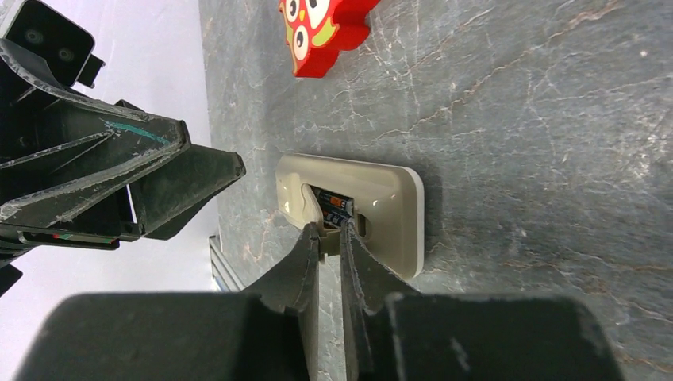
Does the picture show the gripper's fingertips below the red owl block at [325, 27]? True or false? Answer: True.
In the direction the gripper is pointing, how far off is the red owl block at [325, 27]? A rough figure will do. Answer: 8cm in the pointing direction.
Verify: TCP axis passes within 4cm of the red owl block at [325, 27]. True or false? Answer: False.
